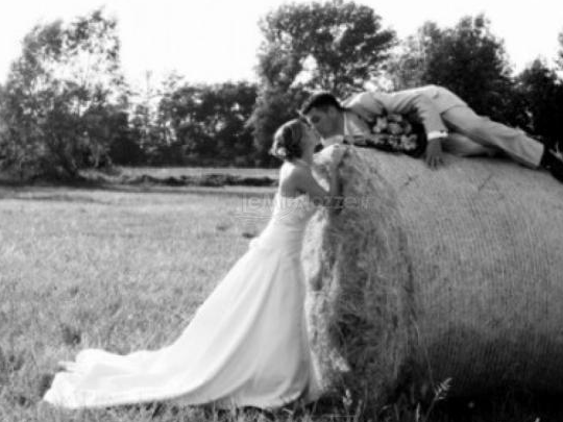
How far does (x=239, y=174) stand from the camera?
130 feet

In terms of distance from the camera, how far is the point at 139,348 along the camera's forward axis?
6128 millimetres

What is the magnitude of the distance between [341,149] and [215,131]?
69.5 metres

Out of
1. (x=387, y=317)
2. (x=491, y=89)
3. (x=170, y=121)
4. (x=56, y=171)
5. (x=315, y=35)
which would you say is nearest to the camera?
(x=387, y=317)

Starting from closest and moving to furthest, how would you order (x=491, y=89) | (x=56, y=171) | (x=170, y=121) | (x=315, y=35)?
(x=56, y=171)
(x=491, y=89)
(x=315, y=35)
(x=170, y=121)

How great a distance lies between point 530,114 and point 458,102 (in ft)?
143

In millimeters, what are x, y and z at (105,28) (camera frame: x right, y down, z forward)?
(-8362, -8690, 39331)

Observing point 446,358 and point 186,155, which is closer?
point 446,358

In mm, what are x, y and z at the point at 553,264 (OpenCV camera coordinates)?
(1698, 332, 5103)

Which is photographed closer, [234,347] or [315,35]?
[234,347]

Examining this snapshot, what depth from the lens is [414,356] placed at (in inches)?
190

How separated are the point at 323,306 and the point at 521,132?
1.81 m

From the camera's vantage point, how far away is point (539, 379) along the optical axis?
204 inches

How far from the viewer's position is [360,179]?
506 cm

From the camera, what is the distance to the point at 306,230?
560cm

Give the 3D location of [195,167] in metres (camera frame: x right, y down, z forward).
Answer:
(-5.80, -2.96, 55.64)

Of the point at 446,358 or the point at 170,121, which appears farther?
the point at 170,121

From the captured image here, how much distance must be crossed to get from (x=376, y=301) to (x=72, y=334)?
266 cm

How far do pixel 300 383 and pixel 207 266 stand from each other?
14.4ft

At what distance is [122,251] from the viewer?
1065cm

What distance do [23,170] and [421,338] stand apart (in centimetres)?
3330

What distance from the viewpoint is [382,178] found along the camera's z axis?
5.05 meters

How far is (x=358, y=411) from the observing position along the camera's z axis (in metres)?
4.48
